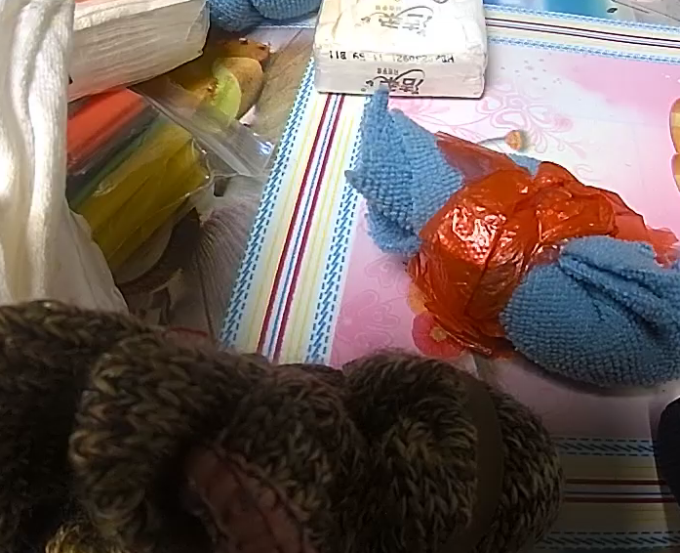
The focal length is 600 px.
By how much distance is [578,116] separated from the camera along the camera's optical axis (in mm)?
158

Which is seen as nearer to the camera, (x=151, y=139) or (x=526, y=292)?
(x=526, y=292)

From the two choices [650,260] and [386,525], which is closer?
[386,525]

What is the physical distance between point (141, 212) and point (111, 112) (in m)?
0.035

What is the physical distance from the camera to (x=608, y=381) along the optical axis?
0.104 m

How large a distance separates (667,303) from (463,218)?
0.040m

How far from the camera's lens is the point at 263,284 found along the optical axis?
138 millimetres

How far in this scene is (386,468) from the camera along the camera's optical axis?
0.065 m

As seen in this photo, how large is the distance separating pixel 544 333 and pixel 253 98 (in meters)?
0.113

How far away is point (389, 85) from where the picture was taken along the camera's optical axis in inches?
6.42

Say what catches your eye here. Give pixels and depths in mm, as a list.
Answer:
- brown knit hat (234, 489): 55 mm

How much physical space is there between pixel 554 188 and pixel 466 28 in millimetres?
70

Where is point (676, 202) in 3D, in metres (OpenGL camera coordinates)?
(0.088, 0.018, -0.138)

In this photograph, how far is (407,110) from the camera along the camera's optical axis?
0.164 meters

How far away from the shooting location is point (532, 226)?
104 millimetres

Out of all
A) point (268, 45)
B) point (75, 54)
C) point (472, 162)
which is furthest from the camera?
point (268, 45)

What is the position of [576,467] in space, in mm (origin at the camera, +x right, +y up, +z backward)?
(46, -39, -109)

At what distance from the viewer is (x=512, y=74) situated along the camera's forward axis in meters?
0.169
